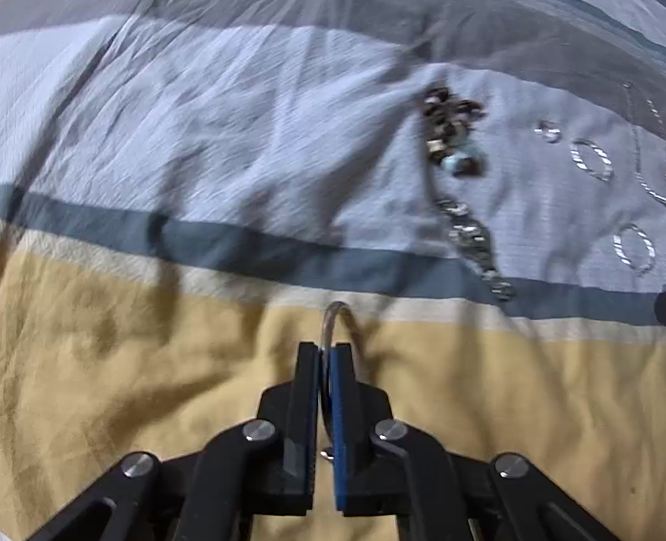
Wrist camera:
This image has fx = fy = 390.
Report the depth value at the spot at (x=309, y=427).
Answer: I'd say 7.7 centimetres.
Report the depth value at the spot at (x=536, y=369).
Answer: I'd say 18.1 centimetres.
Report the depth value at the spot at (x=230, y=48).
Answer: I'd say 24.7 centimetres.
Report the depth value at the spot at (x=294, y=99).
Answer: I'd say 23.2 centimetres.
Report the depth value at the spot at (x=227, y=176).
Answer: I'd say 20.2 centimetres.
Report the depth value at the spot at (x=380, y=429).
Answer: I'd say 7.6 centimetres.
